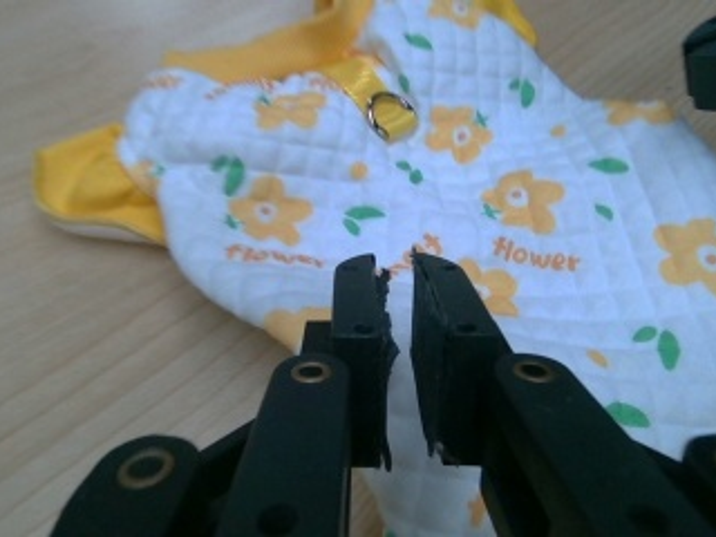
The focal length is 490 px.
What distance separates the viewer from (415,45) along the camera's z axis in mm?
206

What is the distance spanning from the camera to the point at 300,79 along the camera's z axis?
197mm

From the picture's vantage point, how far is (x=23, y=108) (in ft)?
0.679

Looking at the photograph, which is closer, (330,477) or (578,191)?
(330,477)

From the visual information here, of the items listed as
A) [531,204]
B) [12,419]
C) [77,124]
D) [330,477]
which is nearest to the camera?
[330,477]

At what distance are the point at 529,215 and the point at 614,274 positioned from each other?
0.110ft

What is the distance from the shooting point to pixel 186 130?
17.1cm

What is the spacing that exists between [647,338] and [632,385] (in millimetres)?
21

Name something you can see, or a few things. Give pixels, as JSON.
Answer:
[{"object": "metal ring", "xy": [388, 112]}]

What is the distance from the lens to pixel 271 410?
0.205 feet

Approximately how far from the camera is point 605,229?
171 mm

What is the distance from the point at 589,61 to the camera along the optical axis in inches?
9.79

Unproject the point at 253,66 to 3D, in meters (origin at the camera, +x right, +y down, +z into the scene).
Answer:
(-0.043, -0.083, 0.197)

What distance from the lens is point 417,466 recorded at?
9.4 cm

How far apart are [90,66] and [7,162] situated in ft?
0.216

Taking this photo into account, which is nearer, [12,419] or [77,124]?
[12,419]

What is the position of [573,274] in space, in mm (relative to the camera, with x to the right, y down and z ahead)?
(72, 2, 164)
